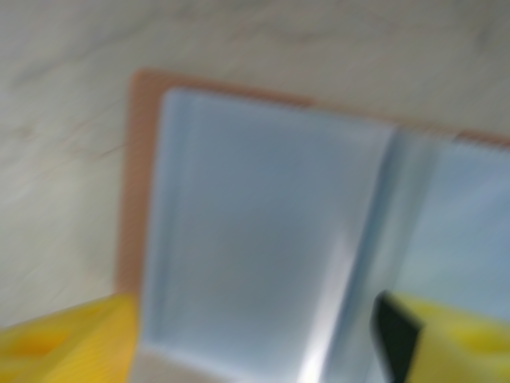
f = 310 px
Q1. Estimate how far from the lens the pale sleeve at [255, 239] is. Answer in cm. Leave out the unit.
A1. 9.7

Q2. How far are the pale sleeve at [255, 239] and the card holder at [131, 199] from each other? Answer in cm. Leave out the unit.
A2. 5.2

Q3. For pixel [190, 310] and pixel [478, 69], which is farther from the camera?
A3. pixel [190, 310]

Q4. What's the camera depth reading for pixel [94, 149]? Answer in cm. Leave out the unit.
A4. 11.7

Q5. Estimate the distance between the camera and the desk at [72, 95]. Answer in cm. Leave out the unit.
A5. 11.4

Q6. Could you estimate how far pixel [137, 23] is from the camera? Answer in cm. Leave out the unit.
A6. 10.4

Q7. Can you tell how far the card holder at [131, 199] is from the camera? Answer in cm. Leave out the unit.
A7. 11.8

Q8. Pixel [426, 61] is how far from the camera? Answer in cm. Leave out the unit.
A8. 9.0

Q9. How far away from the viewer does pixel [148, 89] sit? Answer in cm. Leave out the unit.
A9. 10.8

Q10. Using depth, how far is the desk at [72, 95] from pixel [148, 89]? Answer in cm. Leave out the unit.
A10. 3.1

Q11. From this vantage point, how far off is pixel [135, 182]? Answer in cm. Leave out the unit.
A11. 11.6

